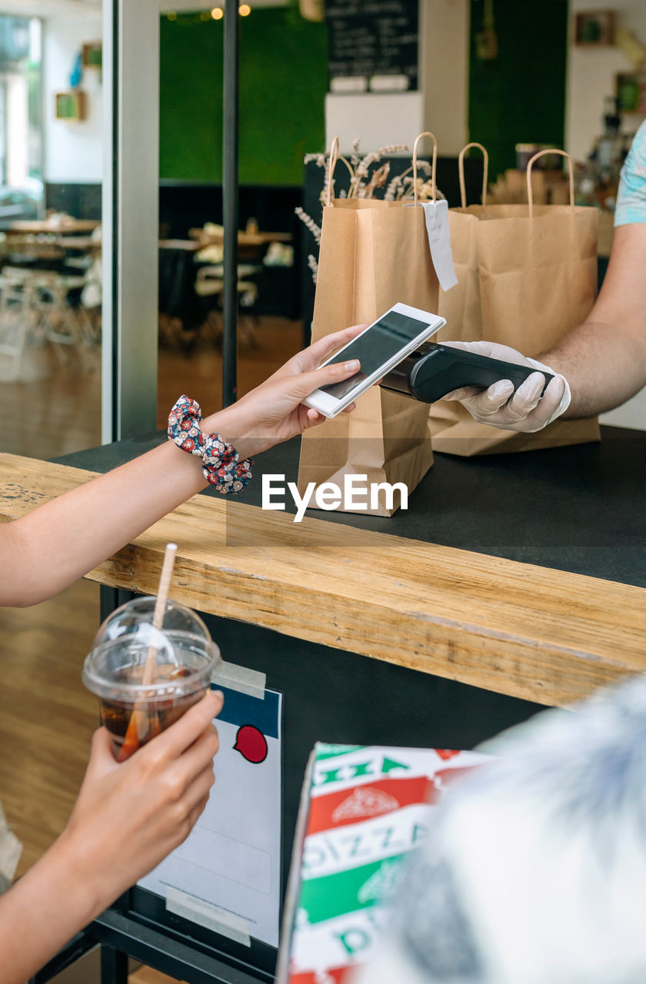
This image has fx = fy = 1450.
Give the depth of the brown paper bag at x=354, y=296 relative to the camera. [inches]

About 56.8 inches from the camera.

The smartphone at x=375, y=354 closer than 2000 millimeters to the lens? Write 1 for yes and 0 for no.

1

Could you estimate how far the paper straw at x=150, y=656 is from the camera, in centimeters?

Somewhere near 99.9 centimeters.

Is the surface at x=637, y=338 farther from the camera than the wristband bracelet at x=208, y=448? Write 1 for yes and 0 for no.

1

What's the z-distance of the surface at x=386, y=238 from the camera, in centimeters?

Estimated at 143.0 centimeters.

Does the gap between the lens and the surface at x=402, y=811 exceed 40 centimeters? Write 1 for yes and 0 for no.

1

